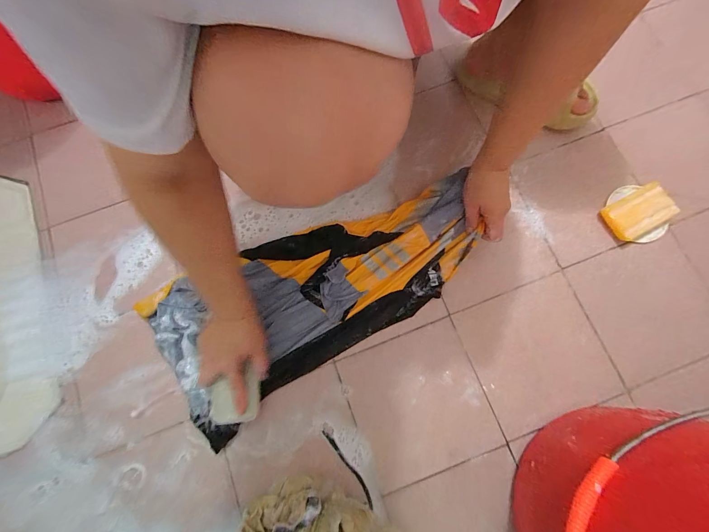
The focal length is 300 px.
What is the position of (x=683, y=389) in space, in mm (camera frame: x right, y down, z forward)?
(487, 182, 443)

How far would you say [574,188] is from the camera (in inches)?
20.83

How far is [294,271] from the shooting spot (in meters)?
0.507

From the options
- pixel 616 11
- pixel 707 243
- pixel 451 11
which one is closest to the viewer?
pixel 451 11

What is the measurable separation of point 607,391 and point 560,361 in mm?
78

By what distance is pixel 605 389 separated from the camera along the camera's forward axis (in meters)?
0.454

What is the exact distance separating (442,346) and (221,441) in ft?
1.200

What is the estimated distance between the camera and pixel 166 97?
20.0 centimetres

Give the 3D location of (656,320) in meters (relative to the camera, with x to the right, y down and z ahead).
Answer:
(0.481, 0.088, 0.478)

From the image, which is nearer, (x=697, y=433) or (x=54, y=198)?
(x=697, y=433)

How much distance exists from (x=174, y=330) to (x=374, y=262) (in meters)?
0.337

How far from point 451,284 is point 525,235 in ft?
0.498

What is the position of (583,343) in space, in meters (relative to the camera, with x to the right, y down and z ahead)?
(0.358, 0.122, 0.470)

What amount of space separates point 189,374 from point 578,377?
60.1 centimetres

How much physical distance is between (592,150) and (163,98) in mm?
655

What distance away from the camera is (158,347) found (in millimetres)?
483

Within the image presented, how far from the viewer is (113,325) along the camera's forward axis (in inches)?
19.46

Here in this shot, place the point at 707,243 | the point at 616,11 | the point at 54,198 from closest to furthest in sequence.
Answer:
the point at 616,11
the point at 707,243
the point at 54,198

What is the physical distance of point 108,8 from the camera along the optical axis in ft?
0.485

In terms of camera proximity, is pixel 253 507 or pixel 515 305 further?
pixel 515 305

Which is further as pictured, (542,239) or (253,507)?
(542,239)

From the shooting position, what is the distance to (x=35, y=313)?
0.492 metres

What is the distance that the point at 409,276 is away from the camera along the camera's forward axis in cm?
48.2
